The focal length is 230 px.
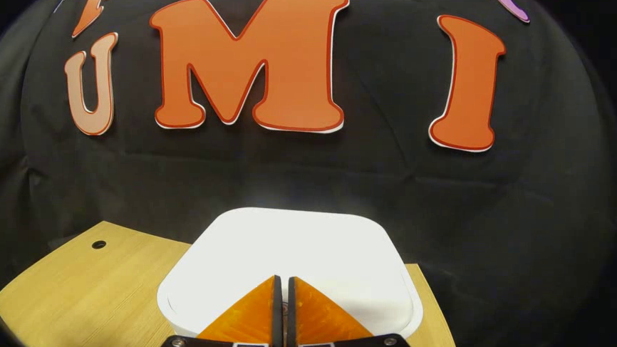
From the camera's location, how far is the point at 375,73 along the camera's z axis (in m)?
0.308

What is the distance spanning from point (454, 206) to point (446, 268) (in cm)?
23.3

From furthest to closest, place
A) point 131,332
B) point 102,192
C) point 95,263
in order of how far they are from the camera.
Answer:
point 102,192 → point 95,263 → point 131,332

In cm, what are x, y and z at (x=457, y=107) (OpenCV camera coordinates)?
(25.6, -12.8, 31.3)

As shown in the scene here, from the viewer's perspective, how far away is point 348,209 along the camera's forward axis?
17.11 inches

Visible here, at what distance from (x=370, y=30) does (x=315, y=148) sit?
9.47 inches

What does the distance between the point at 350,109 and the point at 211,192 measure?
0.327m

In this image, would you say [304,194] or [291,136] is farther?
[304,194]

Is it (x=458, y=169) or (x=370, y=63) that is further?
(x=458, y=169)

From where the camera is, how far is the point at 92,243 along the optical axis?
436 mm

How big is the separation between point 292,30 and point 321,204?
34.6cm

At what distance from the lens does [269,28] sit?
276mm

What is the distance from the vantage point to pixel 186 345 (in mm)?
51

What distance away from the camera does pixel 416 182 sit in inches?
15.44

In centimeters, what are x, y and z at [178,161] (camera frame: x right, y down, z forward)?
(-26.2, -3.1, 41.3)

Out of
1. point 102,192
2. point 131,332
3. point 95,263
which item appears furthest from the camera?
point 102,192

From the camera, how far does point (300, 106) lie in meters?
0.338

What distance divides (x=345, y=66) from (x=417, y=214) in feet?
1.122

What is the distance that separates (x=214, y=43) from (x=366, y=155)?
1.075ft

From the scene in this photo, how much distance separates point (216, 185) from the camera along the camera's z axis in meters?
0.435

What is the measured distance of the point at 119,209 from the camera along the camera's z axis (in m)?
0.521

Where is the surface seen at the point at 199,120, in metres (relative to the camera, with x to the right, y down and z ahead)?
(-0.188, -0.108, 0.361)

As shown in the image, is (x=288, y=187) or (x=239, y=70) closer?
(x=239, y=70)
